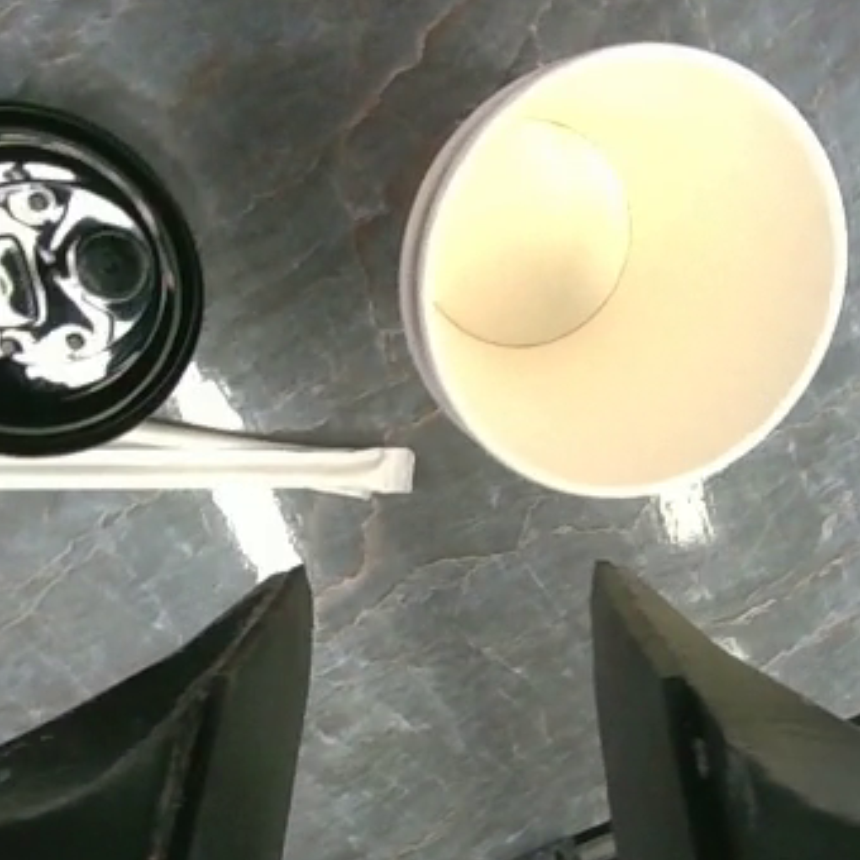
Input: The tan cup — depth? (in centimeters) Digits only.
Output: 28.7
Input: Let me know whether the tan cup exceeds 4 cm in width. Return a boolean.
Output: True
Input: What's the depth of the black lid in this frame? (in centimeters) Digits only.
Output: 26.1
